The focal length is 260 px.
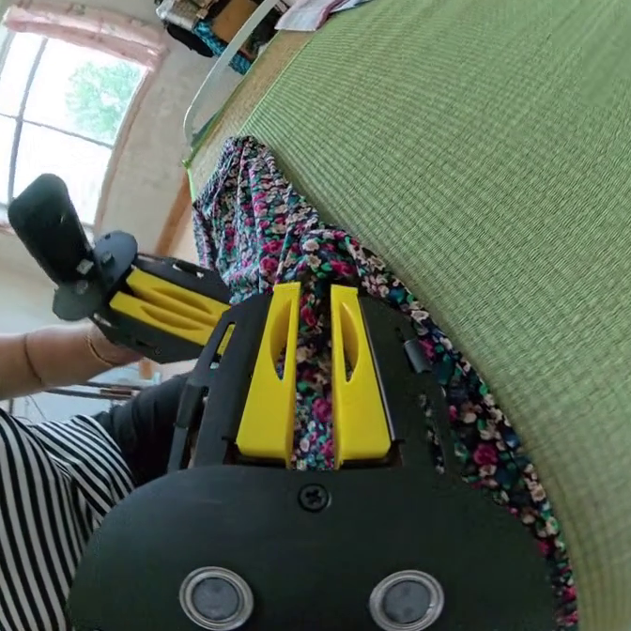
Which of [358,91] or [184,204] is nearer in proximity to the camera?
[358,91]

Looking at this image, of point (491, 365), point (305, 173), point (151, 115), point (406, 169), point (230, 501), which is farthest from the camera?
point (151, 115)

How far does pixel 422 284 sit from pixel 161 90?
372.0cm

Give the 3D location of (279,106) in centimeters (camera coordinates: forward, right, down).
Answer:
(47.3, -8.1, -45.8)

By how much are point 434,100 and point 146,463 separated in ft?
2.560

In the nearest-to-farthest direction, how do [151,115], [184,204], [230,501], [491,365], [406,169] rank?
1. [230,501]
2. [491,365]
3. [406,169]
4. [151,115]
5. [184,204]

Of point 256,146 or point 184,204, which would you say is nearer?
point 256,146

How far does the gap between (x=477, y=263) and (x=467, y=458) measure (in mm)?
146

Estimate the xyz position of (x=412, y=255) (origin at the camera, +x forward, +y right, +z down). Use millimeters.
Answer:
(228, 89, -53)

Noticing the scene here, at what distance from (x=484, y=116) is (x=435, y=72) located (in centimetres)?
10.8

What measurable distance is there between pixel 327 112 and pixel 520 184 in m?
0.329

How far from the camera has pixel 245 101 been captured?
64.2 centimetres

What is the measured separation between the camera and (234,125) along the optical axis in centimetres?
65.0

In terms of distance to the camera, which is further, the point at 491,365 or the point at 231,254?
the point at 231,254

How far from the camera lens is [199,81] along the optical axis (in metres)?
2.168

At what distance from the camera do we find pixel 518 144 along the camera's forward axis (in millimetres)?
156

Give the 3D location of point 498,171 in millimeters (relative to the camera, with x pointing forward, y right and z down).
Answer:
(172, 155, -119)

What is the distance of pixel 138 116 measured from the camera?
2.234m

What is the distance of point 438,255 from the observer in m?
0.210

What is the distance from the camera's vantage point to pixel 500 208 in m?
0.171

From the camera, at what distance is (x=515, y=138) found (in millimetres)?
158

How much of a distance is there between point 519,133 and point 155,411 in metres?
0.729

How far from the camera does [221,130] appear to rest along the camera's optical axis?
72.1cm
